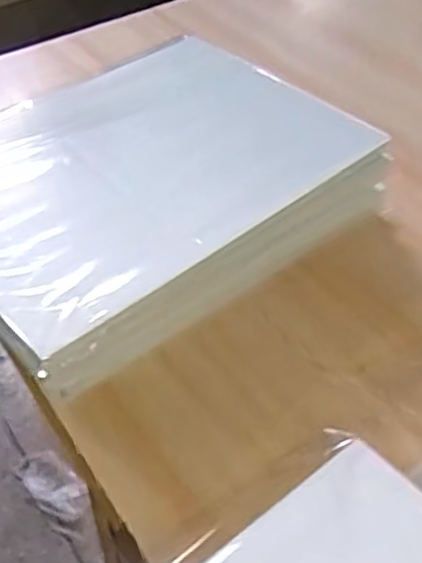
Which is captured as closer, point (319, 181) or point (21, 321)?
point (21, 321)

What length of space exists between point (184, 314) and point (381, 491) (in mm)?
239

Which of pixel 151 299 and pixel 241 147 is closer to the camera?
pixel 151 299

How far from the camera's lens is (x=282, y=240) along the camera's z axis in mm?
709

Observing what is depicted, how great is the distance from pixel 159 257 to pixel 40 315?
11.9cm

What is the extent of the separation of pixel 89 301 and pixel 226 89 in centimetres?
32.8

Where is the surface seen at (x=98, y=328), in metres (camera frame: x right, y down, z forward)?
(-0.089, 0.037, 0.566)

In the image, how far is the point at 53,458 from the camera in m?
1.550

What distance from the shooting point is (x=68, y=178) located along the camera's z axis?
0.677 metres

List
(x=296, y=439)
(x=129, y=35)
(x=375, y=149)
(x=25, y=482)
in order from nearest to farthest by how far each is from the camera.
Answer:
(x=296, y=439)
(x=375, y=149)
(x=129, y=35)
(x=25, y=482)

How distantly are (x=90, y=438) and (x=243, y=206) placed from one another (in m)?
0.250

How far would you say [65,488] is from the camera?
4.883 ft

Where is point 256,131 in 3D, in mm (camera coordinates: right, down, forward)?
(47, -154, 747)

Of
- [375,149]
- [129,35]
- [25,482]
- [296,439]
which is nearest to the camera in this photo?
[296,439]

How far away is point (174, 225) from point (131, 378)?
5.69 inches

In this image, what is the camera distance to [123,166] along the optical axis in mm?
696

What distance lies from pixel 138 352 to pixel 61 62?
624mm

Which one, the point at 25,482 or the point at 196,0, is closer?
the point at 196,0

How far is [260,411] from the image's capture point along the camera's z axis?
65.5 centimetres

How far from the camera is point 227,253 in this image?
2.105 ft

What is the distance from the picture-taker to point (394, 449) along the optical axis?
2.062 feet

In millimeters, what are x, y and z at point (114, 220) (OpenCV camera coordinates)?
(-87, -55, 642)

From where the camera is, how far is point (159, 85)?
2.602ft
